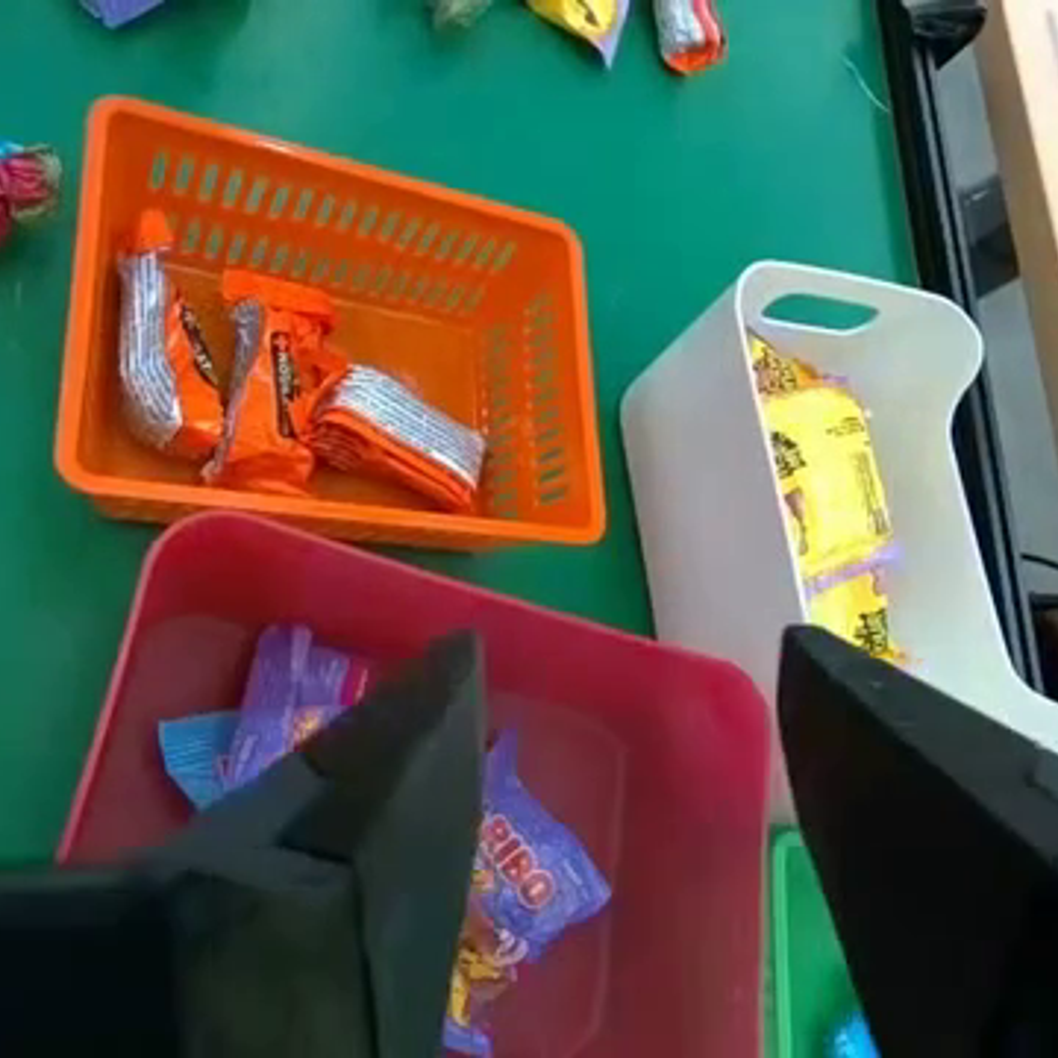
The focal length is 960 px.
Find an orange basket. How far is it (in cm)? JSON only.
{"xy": [454, 274], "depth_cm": 32.8}
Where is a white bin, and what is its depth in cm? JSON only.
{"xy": [712, 527], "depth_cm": 32.8}
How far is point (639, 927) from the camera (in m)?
0.30
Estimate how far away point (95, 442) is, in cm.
25.6
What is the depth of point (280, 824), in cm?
6.4
